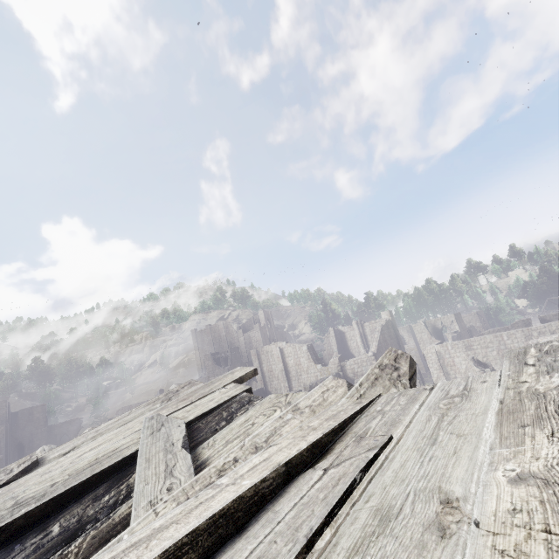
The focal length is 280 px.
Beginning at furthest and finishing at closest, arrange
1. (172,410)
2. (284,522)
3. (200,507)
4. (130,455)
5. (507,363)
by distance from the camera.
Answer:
1. (172,410)
2. (130,455)
3. (507,363)
4. (200,507)
5. (284,522)

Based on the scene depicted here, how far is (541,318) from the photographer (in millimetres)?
32344

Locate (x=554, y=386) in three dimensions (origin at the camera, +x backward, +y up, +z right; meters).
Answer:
(-1.72, -0.66, 1.69)

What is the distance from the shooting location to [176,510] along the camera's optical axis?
1.84 m

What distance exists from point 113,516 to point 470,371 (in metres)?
34.5

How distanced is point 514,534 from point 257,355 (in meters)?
45.9

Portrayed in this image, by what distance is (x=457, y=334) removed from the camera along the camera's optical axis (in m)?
41.1

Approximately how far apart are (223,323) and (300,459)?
7492 centimetres

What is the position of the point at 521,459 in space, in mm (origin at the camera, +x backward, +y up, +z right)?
(-1220, -787, 1054)

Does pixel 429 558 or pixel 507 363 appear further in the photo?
pixel 507 363

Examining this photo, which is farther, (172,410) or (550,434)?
(172,410)

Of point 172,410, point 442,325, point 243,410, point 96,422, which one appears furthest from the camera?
point 96,422

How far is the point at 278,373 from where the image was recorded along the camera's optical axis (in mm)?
42531

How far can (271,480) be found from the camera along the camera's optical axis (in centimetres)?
186

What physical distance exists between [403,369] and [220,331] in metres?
74.2

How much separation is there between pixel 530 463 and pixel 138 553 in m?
1.89

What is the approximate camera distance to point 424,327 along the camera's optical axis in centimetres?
4459

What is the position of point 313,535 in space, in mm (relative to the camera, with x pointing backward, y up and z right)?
(-1266, -1161, 152)

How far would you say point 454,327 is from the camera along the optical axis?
46.6 meters

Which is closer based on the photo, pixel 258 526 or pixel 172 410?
pixel 258 526

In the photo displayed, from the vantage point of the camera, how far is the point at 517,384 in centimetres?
198

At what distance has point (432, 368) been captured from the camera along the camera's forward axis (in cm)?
3106

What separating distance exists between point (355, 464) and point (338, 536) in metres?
0.54
